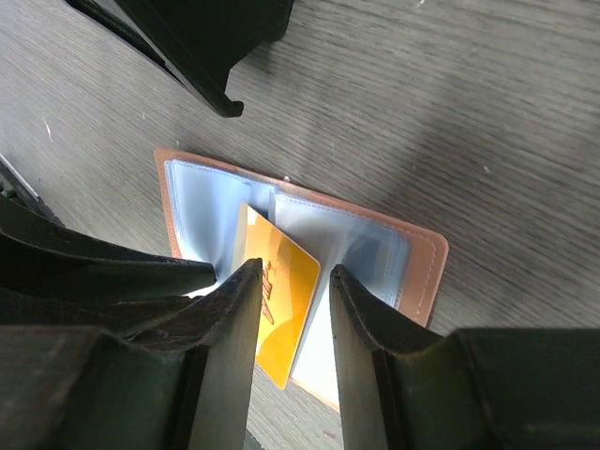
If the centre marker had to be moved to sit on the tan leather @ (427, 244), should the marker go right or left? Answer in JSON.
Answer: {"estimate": "right"}
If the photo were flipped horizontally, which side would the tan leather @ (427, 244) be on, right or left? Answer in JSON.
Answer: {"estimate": "left"}
